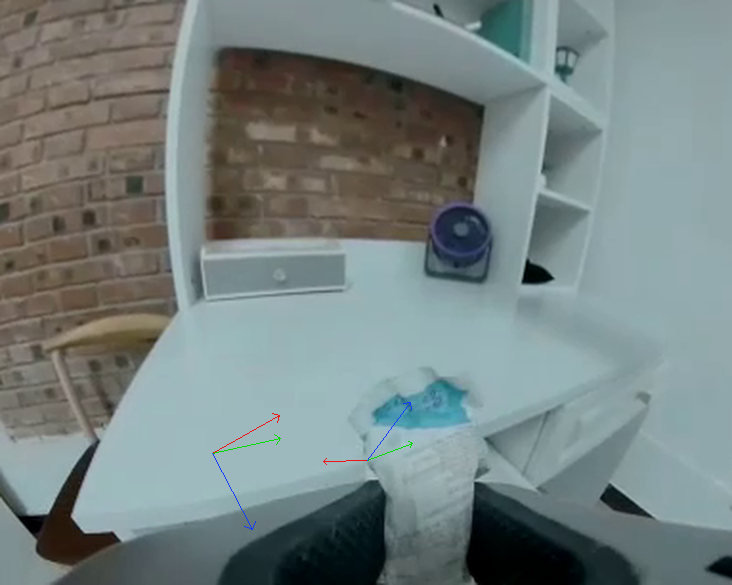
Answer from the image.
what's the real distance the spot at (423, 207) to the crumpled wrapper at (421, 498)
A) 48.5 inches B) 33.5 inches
B
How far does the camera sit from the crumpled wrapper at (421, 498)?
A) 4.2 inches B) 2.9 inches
B
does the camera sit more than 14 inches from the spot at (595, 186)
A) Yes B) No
A
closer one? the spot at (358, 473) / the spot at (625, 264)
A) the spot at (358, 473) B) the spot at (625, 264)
A
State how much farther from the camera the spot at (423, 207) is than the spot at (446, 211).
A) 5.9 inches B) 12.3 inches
A
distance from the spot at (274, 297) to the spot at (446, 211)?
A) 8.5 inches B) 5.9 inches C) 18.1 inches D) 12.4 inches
C
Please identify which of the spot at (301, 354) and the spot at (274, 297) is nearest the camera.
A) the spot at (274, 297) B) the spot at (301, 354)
B
